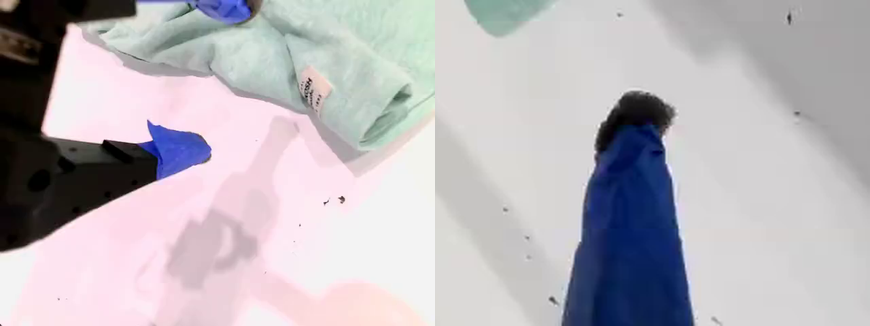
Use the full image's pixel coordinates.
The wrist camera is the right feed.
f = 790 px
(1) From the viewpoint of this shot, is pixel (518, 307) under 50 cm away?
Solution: yep
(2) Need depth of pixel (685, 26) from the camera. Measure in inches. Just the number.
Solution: 8.8
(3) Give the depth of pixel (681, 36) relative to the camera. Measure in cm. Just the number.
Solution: 22.4
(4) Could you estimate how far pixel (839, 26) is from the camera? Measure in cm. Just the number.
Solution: 20.3
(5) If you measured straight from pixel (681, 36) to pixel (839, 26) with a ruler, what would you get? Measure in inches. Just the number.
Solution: 1.7
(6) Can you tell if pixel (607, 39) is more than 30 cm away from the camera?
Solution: nope
